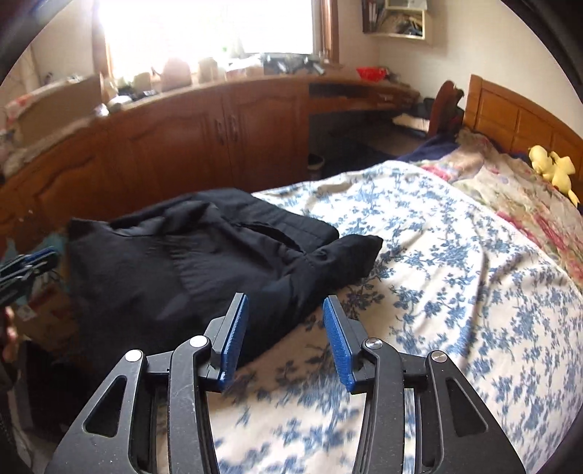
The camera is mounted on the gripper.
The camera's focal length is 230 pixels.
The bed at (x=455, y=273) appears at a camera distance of 28.8 cm.
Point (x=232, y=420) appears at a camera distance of 15.0 cm.
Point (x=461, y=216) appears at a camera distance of 39.7 cm.
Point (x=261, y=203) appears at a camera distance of 36.0 cm.
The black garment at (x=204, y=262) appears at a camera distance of 23.0 cm.
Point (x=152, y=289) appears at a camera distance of 18.8 cm.
